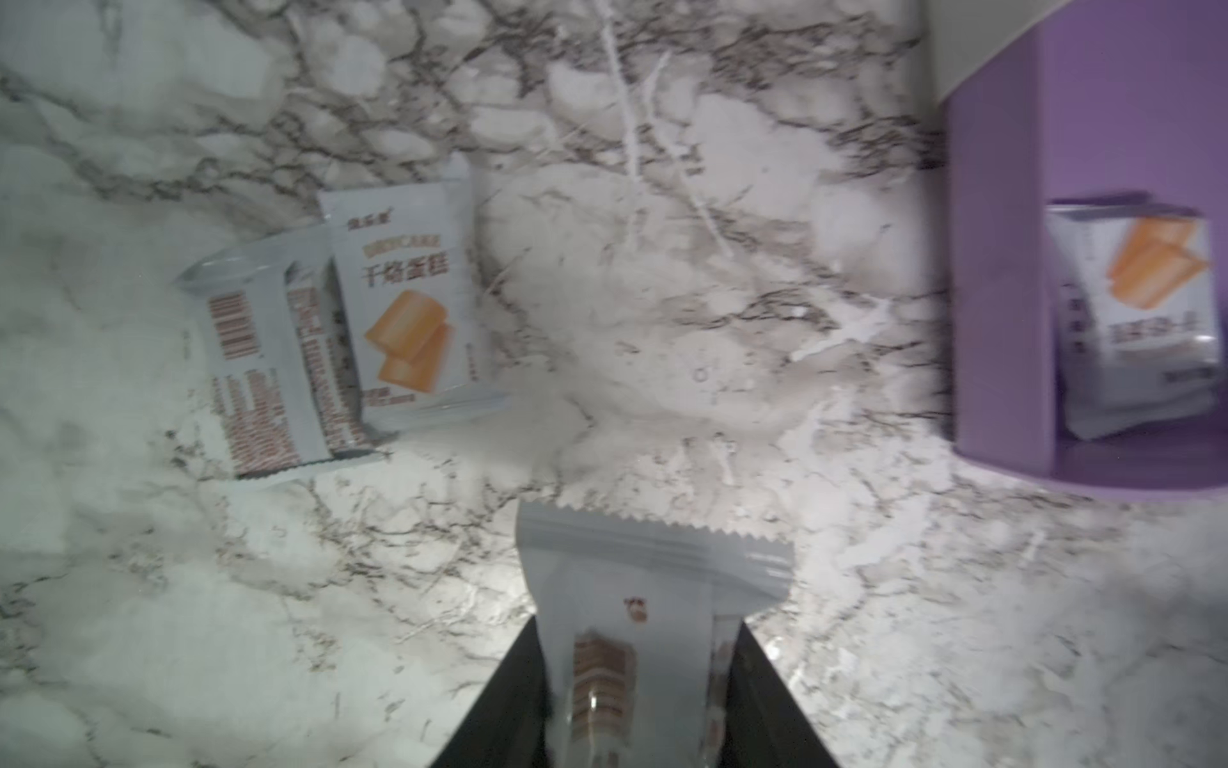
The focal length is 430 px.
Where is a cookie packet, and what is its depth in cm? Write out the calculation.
Pixel: (275, 358)
Edges: (246, 244), (308, 466)
Size in the image = √((308 − 246)² + (466 − 244)²) = 230 px
True size ≈ 7.3 cm
Distance from the camera = focal length × true size ÷ size in the image = 430 × 7.3 ÷ 230 = 13.6 cm
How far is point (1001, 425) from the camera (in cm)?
14.9
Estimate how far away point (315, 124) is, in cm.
15.7
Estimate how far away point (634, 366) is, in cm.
17.0
